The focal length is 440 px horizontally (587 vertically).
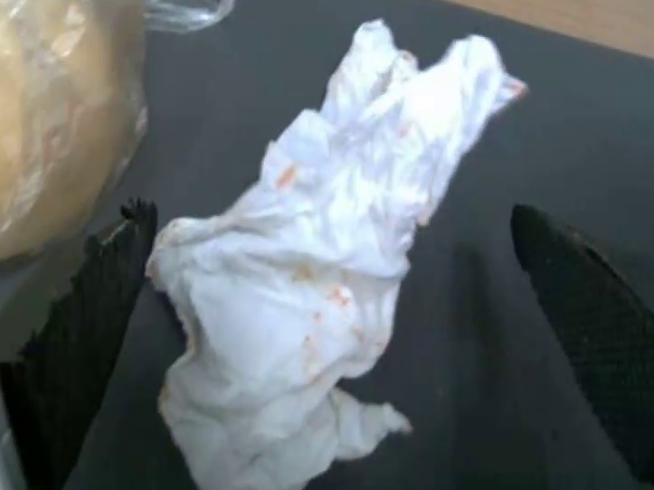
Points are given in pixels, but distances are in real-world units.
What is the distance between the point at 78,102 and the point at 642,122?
7.74 inches

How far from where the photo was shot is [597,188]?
150 mm

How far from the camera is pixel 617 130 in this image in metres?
0.167

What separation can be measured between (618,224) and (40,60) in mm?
169

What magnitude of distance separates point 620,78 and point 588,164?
5.3cm

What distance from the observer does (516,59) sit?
0.182m

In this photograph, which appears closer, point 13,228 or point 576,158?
point 13,228

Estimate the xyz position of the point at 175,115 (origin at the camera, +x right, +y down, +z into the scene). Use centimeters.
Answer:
(-5.2, -3.4, 14.8)

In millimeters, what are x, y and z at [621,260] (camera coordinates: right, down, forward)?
(61, 2, 94)

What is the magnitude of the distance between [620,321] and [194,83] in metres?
0.136

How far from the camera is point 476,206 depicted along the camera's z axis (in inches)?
5.59

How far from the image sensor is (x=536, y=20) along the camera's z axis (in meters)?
0.203

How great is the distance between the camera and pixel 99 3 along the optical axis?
115mm

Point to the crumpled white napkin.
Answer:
(321,256)

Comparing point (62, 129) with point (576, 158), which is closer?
point (62, 129)

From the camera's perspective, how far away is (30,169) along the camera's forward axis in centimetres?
10.2

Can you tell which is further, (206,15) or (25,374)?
(206,15)

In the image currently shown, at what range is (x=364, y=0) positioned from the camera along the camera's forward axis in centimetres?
19.2
